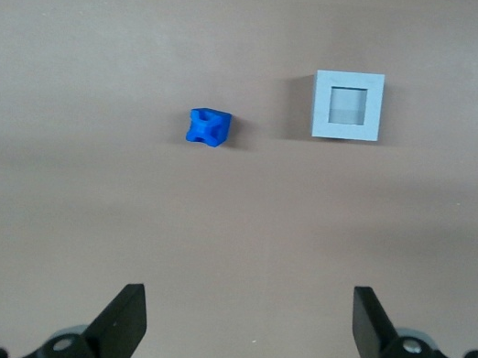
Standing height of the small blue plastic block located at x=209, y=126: 3.7 in.
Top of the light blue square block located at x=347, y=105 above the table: 2.9 in.
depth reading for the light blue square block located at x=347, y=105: 19.4 in.
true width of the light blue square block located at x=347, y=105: 3.6 in.
